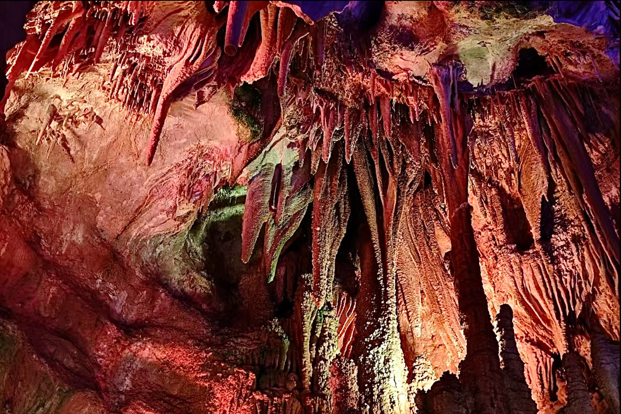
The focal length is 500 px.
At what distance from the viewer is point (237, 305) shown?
21.5ft

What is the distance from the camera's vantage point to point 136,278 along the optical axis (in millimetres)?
5617

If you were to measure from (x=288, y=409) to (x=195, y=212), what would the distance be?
243cm

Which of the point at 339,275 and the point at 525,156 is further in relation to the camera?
the point at 339,275

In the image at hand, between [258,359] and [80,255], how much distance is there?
2227mm

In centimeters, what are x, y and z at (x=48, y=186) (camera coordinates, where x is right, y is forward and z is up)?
(-255, 489, 20)

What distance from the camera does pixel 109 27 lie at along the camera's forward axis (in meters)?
3.60

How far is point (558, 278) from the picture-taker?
18.0 ft

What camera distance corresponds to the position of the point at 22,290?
4512 mm

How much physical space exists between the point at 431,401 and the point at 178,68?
3.12 meters

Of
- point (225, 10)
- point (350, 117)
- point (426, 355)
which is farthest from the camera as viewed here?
point (426, 355)

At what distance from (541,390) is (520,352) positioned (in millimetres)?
467

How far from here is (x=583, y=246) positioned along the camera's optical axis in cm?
527

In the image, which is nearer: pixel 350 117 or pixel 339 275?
pixel 350 117

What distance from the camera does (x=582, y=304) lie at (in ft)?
17.9

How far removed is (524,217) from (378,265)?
1.82 metres

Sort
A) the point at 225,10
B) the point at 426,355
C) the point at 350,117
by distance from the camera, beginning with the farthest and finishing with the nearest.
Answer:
the point at 426,355 → the point at 350,117 → the point at 225,10

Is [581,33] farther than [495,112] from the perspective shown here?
No

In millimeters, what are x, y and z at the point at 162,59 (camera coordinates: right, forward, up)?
(-1150, 3898, 1145)

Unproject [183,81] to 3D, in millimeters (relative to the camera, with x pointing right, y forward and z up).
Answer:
(-1001, 3953, 986)

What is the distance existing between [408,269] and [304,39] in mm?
3133

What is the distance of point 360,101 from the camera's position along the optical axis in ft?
15.8

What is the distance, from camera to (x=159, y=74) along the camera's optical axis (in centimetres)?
404
